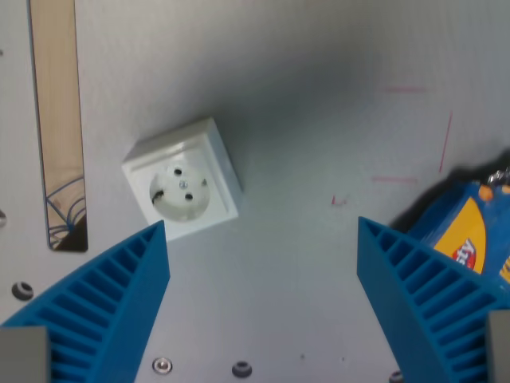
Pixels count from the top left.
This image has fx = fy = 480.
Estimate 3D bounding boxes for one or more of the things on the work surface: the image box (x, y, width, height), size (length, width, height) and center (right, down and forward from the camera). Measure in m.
- white power socket: [122, 118, 119, 122]; [0.064, 0.063, 0.051]; [-0.048, -0.011, 0.339] m

